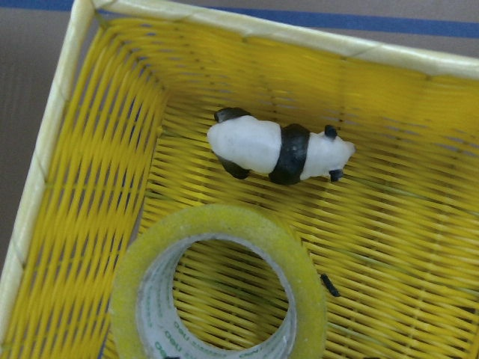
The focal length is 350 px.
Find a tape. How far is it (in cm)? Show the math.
Pixel: (142, 297)
Endpoints: (114, 281), (319, 281)
Span in pixels = 319 − 114 = 205 px
Physical span ≈ 11.3 cm
Distance = focal length × physical span ÷ span in pixels = 350 × 11.3 ÷ 205 = 19.3 cm
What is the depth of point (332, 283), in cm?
22.1
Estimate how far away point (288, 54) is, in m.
0.18
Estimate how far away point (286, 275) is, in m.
0.17
